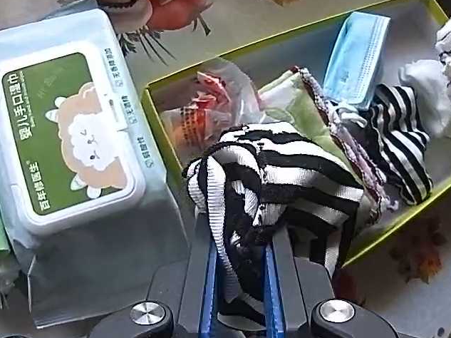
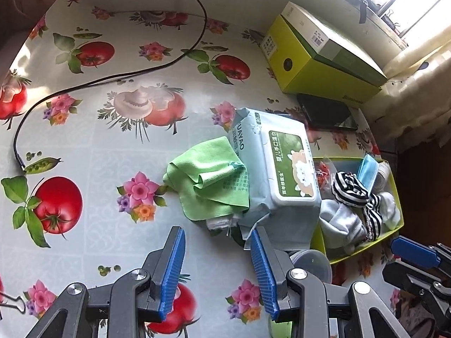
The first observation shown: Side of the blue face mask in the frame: right.
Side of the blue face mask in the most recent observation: right.
